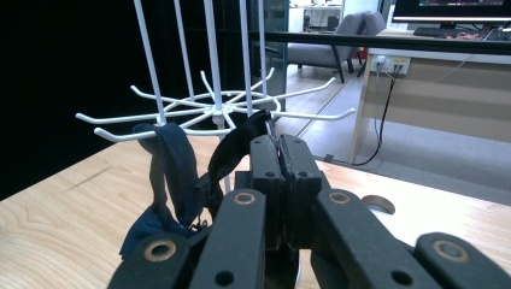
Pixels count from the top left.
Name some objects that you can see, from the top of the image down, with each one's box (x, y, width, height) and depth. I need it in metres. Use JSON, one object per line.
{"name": "gray armchair", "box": [287, 12, 78, 71], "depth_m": 2.950}
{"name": "black keyboard", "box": [413, 26, 74, 11], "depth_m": 1.394}
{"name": "wooden desk", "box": [350, 48, 161, 115], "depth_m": 1.206}
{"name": "white power socket", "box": [370, 55, 40, 20], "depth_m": 1.260}
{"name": "dark blue cloth", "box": [121, 123, 81, 136], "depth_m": 0.168}
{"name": "wooden desk", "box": [0, 137, 511, 151], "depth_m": 0.372}

